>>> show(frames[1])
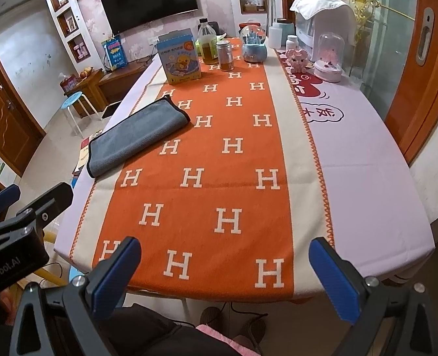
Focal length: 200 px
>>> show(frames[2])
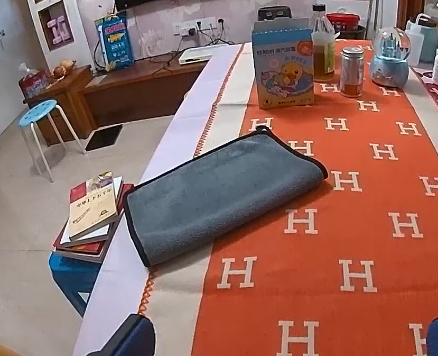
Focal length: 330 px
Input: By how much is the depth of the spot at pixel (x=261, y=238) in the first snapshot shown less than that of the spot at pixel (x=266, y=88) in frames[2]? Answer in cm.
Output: 36.1 centimetres
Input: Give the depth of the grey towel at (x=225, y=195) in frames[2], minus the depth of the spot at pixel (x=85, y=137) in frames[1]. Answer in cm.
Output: -146.5 centimetres
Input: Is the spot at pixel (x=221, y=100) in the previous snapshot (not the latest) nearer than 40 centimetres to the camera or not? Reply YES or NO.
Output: NO
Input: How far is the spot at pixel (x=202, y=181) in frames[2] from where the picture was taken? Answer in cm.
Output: 53.3 centimetres
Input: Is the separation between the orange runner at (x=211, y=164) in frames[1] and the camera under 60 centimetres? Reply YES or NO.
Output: YES
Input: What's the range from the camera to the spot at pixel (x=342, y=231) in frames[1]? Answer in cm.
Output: 28.5 centimetres
